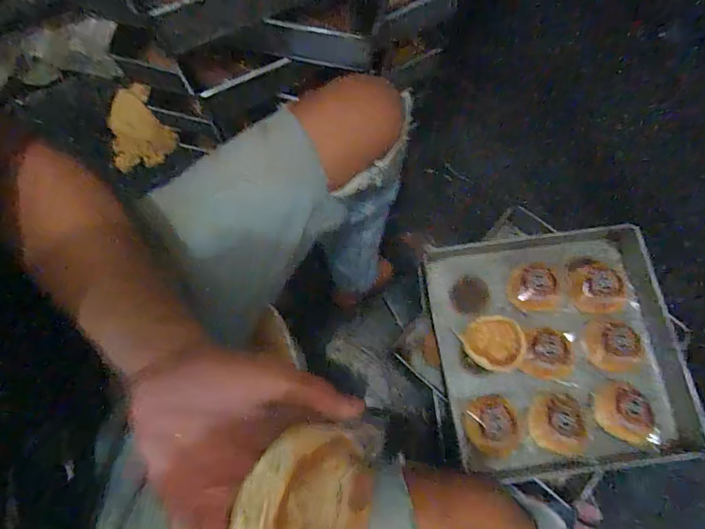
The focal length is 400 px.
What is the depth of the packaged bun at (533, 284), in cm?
75.8
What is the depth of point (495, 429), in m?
0.688
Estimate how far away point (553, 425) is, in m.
0.670
